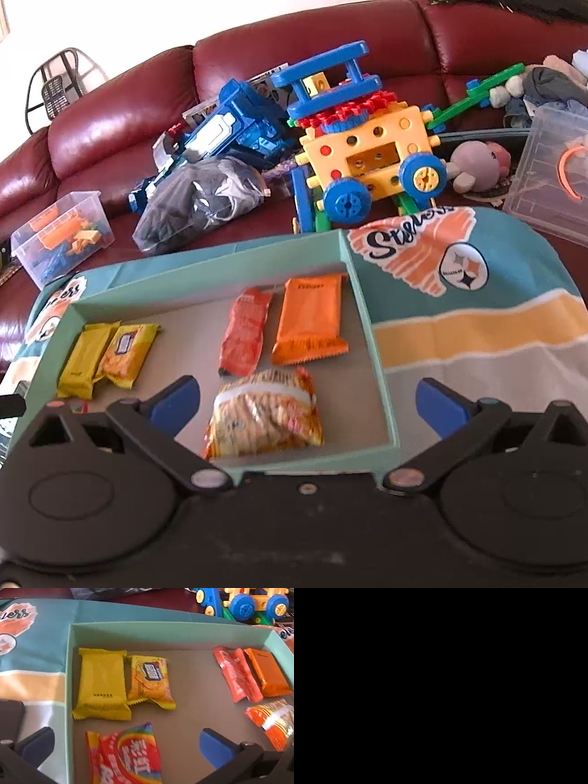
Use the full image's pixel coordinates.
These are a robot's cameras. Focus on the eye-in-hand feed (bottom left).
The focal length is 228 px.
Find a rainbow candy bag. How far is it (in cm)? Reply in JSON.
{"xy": [126, 762], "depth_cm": 22.1}
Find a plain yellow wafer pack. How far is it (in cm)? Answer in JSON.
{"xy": [101, 686], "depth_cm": 28.4}
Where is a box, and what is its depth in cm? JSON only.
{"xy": [224, 628], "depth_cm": 35.8}
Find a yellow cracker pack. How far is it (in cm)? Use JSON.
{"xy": [150, 683], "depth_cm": 29.6}
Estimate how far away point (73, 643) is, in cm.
32.0
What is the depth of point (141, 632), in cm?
33.9
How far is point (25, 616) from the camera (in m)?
0.404
